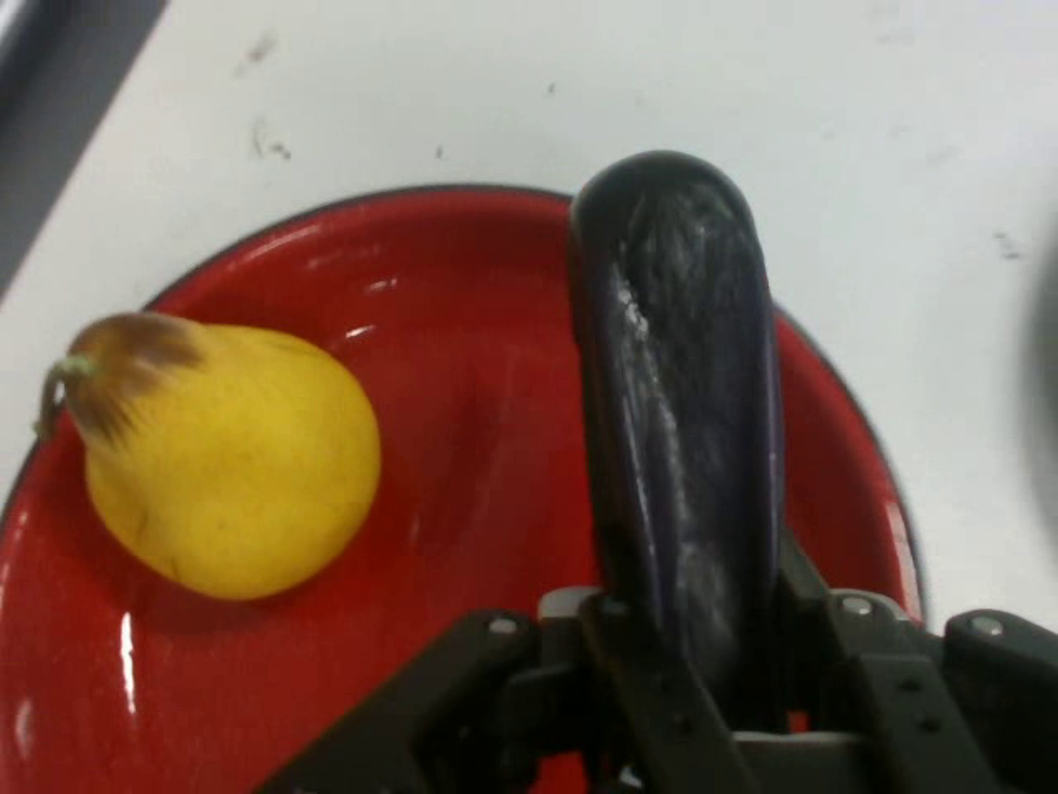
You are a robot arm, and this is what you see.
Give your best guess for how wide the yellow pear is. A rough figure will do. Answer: 10 centimetres
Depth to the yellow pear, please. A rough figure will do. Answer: 26 centimetres
